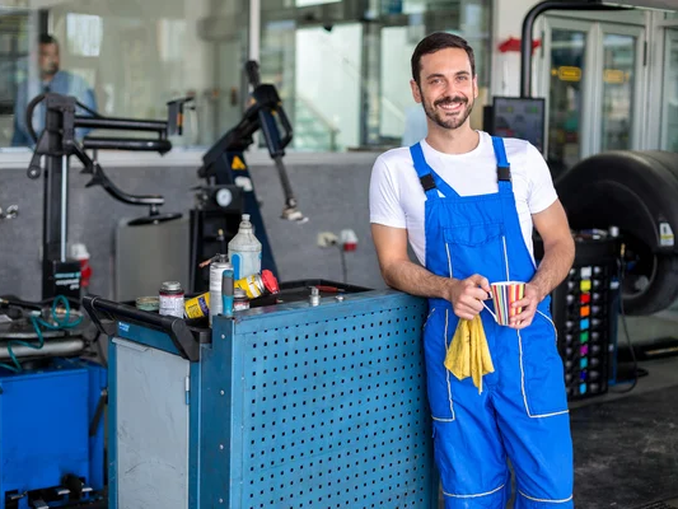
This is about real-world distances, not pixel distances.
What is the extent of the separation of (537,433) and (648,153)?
3.05 metres

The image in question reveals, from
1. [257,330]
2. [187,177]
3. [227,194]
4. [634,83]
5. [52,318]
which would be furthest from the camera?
[634,83]

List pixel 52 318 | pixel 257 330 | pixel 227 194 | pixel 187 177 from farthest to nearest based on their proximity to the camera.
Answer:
pixel 187 177, pixel 227 194, pixel 52 318, pixel 257 330

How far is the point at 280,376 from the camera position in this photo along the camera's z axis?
256cm

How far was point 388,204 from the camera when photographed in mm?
2819

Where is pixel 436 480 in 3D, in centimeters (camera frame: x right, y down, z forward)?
(28, 65, 302)

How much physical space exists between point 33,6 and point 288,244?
199 centimetres

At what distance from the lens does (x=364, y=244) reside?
22.3ft

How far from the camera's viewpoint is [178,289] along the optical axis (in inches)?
105

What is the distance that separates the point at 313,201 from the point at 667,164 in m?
2.20

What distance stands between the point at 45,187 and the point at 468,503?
226cm

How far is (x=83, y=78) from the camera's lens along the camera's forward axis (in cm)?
580

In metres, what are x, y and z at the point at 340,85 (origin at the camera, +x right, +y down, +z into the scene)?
(0.01, -1.09, 6.85)

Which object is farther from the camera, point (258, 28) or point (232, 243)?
point (258, 28)

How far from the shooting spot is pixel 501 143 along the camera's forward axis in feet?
9.28

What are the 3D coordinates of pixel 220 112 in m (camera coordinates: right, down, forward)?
(-0.71, -0.85, 6.34)

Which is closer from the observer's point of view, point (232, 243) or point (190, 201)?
point (232, 243)

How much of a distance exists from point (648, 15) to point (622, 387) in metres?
3.20

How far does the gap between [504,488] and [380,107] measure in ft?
14.7

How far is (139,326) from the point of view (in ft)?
8.88

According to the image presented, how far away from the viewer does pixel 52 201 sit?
4.16 metres

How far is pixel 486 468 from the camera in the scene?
9.09 feet

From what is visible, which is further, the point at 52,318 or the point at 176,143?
the point at 176,143
